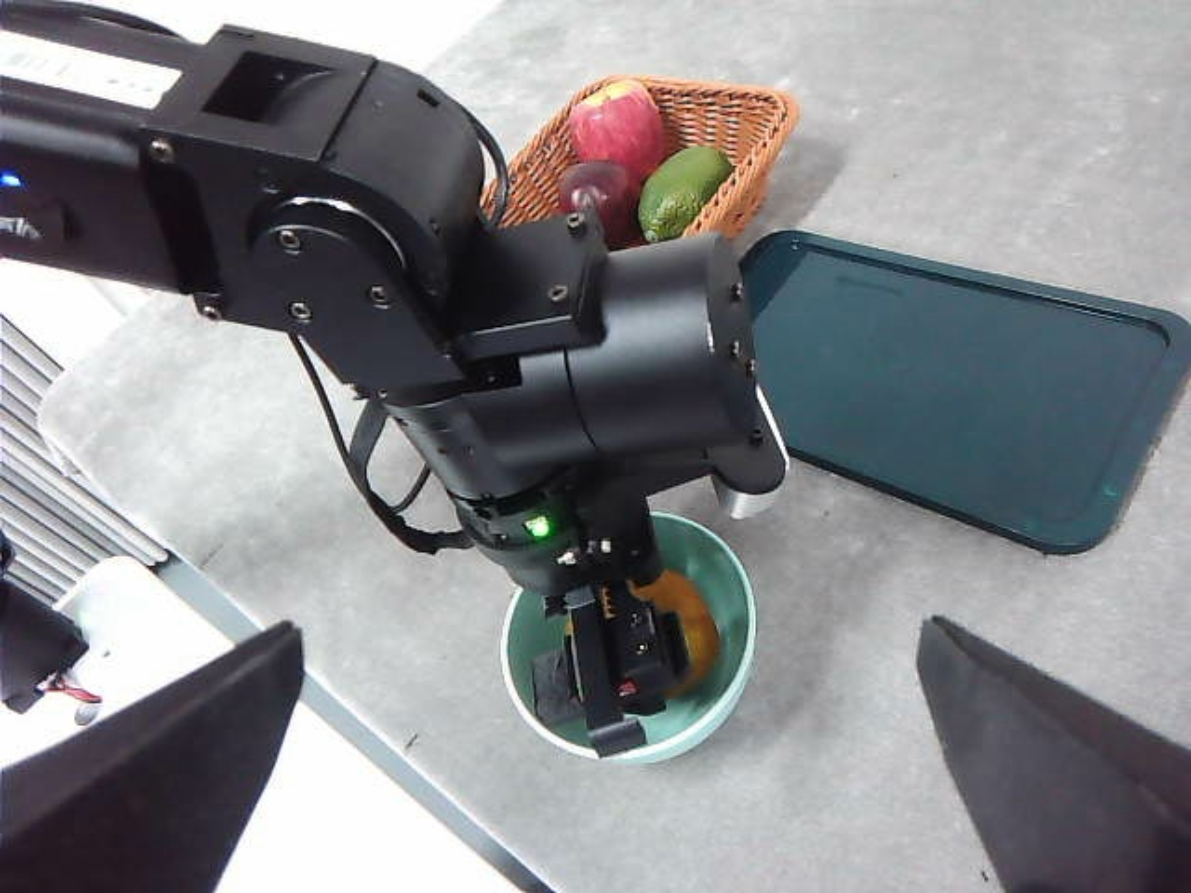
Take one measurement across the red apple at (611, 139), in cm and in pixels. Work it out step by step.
Actual span: about 6.4 cm
Endpoints: (579, 156), (659, 116)
Span in pixels = sqrt((659 - 579)^2 + (156 - 116)^2) = 89 px
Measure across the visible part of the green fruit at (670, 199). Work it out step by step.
Actual span: about 7.3 cm
Endpoints: (642, 233), (713, 149)
Span in pixels = sqrt((713 - 642)^2 + (233 - 149)^2) = 110 px
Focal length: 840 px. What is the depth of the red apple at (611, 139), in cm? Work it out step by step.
Depth = focal length * actual span / span in pixels = 840 * 6.4 / 89 = 60.4 cm
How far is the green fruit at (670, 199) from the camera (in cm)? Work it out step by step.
Depth = focal length * actual span / span in pixels = 840 * 7.3 / 110 = 55.7 cm
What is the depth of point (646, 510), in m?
0.31
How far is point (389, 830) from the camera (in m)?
0.41
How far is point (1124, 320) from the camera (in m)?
0.46
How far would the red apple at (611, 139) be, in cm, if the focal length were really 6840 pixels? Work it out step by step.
Depth = focal length * actual span / span in pixels = 6840 * 6.4 / 89 = 491.9 cm
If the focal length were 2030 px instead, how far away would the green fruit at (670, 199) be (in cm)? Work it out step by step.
Depth = focal length * actual span / span in pixels = 2030 * 7.3 / 110 = 134.7 cm
